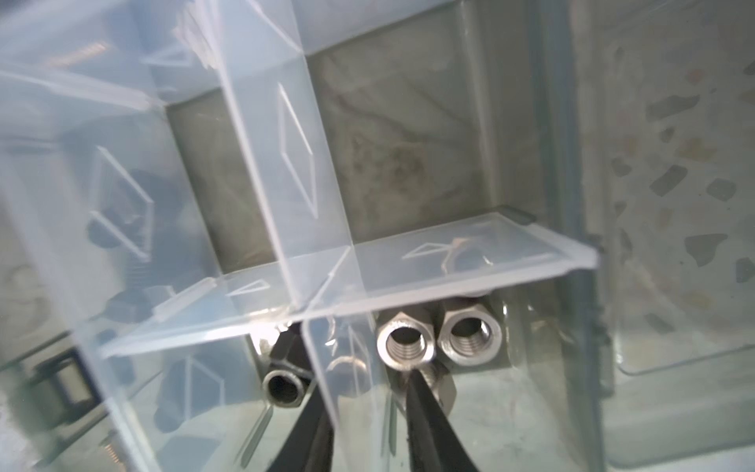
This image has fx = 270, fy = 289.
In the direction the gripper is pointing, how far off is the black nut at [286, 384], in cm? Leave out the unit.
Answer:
2.1
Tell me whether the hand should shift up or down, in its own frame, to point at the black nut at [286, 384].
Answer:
down
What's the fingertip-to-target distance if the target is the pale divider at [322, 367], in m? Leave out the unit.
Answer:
0.037
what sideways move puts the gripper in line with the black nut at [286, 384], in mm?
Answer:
39 to the left
